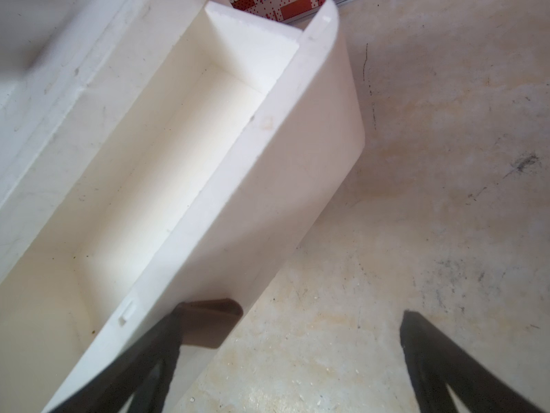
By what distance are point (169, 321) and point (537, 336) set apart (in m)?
0.288

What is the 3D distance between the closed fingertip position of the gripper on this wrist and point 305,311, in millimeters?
202

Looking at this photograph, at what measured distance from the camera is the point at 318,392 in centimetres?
25.3

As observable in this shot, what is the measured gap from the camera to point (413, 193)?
26.1 cm

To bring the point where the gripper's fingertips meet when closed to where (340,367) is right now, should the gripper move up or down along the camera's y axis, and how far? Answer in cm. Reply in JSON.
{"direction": "down", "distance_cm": 11.3}

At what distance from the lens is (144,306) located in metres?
0.095

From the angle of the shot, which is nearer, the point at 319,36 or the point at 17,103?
the point at 319,36

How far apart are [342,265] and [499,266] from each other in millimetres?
149

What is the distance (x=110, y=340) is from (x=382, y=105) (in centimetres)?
35.3

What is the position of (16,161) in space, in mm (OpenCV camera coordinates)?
(-161, -26, 154)

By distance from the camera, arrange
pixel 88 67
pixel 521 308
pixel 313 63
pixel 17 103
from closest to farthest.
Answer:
pixel 313 63 → pixel 88 67 → pixel 17 103 → pixel 521 308

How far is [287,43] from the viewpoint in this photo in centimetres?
11.6

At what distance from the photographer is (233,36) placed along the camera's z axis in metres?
0.138

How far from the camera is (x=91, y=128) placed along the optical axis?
159 mm

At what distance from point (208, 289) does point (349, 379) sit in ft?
0.720

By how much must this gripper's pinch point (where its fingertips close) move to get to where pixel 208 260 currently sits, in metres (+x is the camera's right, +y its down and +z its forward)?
(-0.034, -0.028, 0.005)

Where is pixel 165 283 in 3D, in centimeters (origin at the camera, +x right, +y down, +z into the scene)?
(-4.3, 2.8, 9.4)

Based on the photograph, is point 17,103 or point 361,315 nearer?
point 17,103

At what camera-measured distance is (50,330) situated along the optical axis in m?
0.179

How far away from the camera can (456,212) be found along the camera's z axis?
236 mm

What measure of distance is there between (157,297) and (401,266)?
0.793ft

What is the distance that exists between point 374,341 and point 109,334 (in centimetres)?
23.9

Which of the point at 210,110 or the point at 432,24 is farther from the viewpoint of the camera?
the point at 432,24

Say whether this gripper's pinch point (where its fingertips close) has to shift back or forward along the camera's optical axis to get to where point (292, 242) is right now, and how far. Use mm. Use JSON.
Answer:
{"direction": "forward", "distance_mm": 42}

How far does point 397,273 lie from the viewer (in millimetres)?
247

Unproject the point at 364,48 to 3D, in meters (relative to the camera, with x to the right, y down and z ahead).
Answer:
(0.143, -0.232, 0.353)

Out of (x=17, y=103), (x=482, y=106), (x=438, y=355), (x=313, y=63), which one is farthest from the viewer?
(x=482, y=106)
